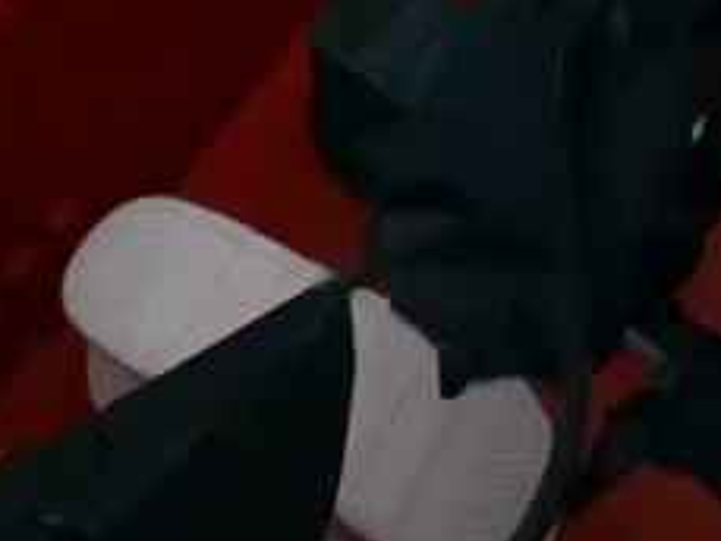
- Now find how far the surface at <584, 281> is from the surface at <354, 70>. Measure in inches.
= 11.6
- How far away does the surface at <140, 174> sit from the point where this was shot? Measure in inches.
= 23.8
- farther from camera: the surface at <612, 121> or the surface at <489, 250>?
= surface at <489, 250>
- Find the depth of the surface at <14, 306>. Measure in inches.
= 22.3
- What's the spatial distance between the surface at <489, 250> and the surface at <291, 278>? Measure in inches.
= 8.6
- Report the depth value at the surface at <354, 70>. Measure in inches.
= 20.8
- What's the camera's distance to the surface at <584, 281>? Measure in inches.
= 10.1
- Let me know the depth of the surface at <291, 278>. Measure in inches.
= 18.6
